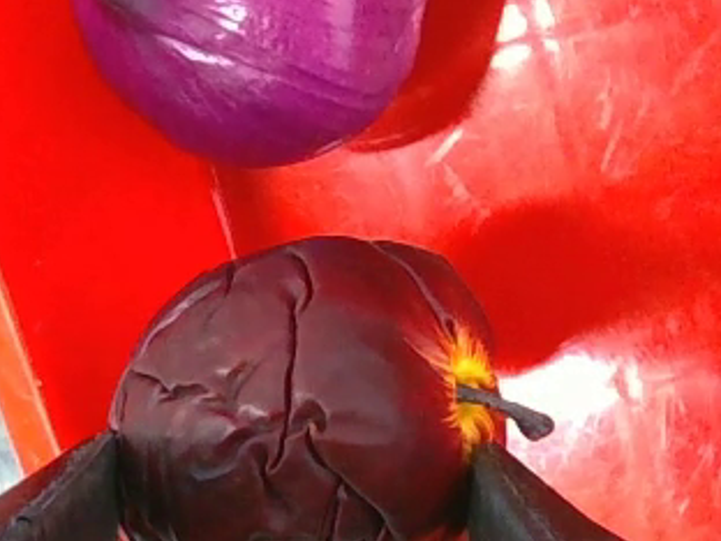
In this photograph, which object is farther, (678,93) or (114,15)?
(678,93)

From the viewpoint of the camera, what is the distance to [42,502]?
0.358 feet

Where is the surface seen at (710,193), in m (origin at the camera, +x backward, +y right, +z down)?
(-0.189, 0.071, -0.015)

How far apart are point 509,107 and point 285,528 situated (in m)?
0.113

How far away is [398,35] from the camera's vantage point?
0.547 ft

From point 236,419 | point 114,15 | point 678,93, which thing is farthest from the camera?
point 678,93

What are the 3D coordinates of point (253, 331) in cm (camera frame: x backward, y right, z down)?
(-13.0, -1.6, 0.9)

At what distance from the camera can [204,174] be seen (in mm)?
227

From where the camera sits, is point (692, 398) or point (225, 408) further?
point (692, 398)

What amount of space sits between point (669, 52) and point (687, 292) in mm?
49

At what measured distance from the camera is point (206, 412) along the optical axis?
12.7 cm

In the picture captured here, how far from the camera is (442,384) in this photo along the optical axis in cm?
13.1

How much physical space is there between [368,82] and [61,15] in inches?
2.90

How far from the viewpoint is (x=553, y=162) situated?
0.656 ft

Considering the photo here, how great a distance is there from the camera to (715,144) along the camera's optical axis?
0.614 feet

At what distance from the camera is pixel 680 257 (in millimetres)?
194

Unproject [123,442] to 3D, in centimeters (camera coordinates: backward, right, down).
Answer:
(-13.7, -3.7, 2.7)

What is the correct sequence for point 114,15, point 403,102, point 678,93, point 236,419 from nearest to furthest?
1. point 236,419
2. point 114,15
3. point 678,93
4. point 403,102

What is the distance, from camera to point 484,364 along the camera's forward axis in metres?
0.142

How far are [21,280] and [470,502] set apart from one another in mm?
95

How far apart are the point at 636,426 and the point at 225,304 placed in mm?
111

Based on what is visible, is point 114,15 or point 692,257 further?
point 692,257

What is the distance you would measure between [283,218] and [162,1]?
0.253 ft
